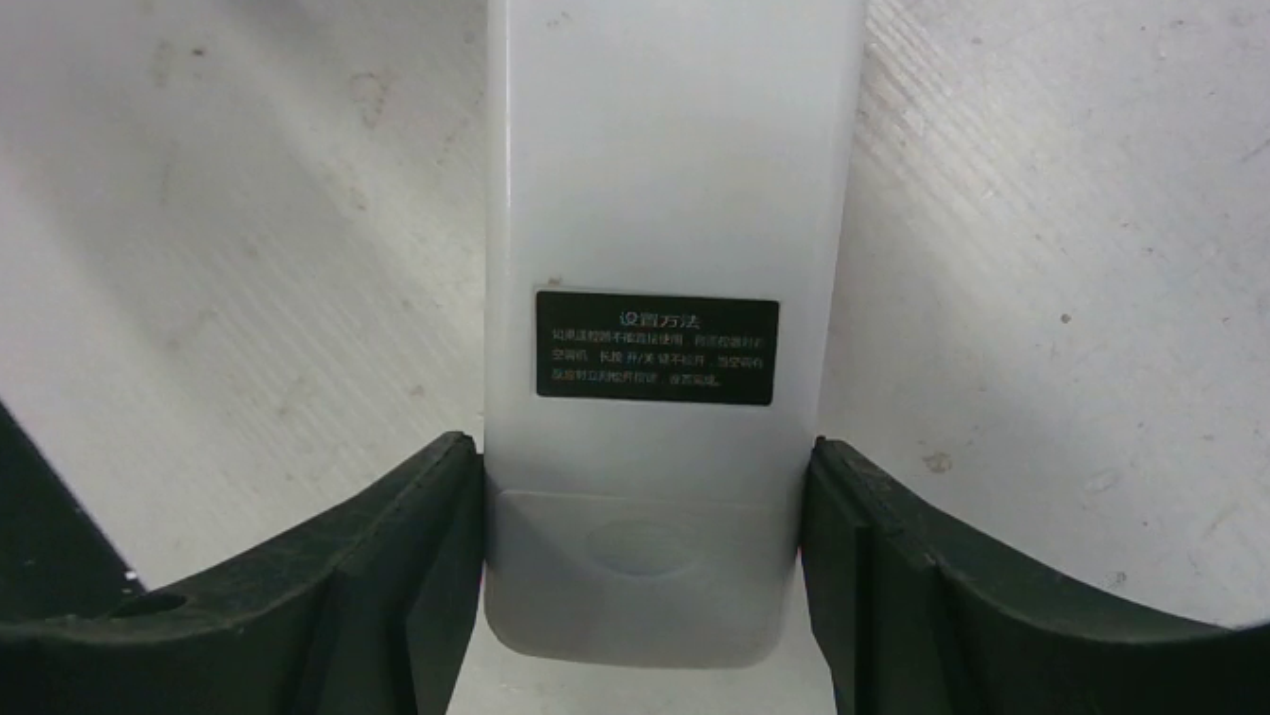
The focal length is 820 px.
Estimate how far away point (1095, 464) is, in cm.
16.8
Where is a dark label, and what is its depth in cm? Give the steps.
Position in the image: (628, 345)
Opposite edges: (537, 343), (775, 353)
Size in pixels = sqrt((775 - 537)^2 + (353 - 343)^2) = 238 px
Actual size: about 3.7 cm
Depth = focal length * actual size / size in pixels = 820 * 3.7 / 238 = 12.7 cm
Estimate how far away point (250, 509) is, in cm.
21.9
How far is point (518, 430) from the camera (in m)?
0.13
